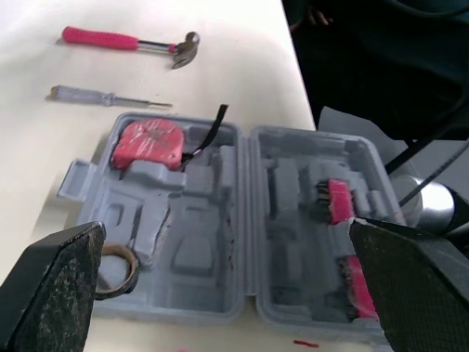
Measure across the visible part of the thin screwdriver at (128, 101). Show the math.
Actual span ≈ 13.0 cm
Opposite edges: (51, 91), (171, 107)
Apparent span = √((171 - 51)² + (107 - 91)²) = 121 px
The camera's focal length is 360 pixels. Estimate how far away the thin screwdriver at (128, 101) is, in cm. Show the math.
Depth = focal length · actual span / apparent span = 360 · 13.0 / 121 = 38.7 cm
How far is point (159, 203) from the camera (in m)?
0.29
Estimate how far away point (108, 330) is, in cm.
22.7
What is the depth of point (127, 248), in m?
0.26
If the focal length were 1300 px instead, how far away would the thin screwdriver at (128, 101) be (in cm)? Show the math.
Depth = focal length · actual span / apparent span = 1300 · 13.0 / 121 = 139.7 cm
